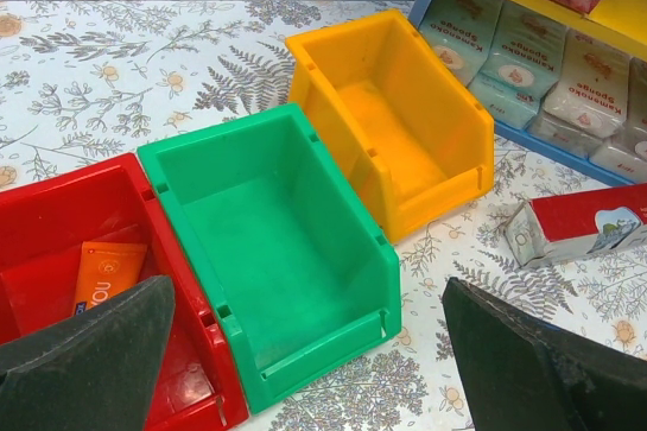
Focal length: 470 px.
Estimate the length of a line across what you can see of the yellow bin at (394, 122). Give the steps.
Actual size ≈ 18.5 cm
Opposite edges: (332, 26), (460, 206)
Size in pixels = sqrt((460 - 332)^2 + (206 - 26)^2) = 221 px
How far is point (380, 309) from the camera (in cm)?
32.3
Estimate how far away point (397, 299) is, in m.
0.318
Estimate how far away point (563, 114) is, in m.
0.441
